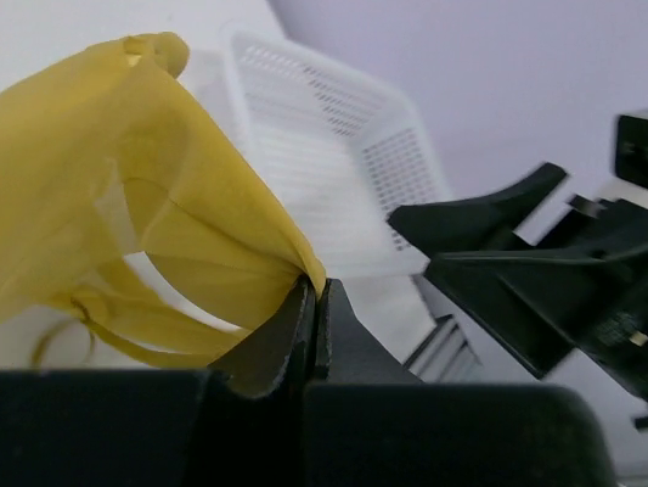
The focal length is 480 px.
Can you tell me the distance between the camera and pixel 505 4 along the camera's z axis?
0.577 meters

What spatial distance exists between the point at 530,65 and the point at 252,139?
1.284ft

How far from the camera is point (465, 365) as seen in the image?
2.367 ft

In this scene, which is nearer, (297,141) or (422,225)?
(422,225)

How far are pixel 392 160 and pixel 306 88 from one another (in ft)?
0.597

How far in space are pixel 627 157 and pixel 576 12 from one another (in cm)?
36.0

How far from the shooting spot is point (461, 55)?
0.625 m

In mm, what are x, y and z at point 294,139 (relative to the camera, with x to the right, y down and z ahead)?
(-38, -136, 619)

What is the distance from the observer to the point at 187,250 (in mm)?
160

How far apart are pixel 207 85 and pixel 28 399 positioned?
55.4 cm

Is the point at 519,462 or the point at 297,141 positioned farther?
the point at 297,141

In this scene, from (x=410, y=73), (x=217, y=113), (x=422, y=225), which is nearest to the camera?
(x=422, y=225)

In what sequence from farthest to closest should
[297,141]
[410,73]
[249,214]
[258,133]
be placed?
[410,73] → [297,141] → [258,133] → [249,214]

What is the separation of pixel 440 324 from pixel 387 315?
133 mm

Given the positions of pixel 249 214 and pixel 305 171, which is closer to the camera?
pixel 249 214

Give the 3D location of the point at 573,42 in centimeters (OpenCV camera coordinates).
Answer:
(29.8, -24.1, 54.8)

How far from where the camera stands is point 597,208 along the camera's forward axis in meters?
0.274

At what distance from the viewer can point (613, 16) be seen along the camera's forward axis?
0.519m

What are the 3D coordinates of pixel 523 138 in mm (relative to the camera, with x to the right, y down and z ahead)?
(263, -139, 611)

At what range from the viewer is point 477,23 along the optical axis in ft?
1.974

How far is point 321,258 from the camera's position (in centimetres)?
57.0

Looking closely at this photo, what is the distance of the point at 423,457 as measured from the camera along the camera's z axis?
0.098 feet

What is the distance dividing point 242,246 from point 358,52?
627 millimetres
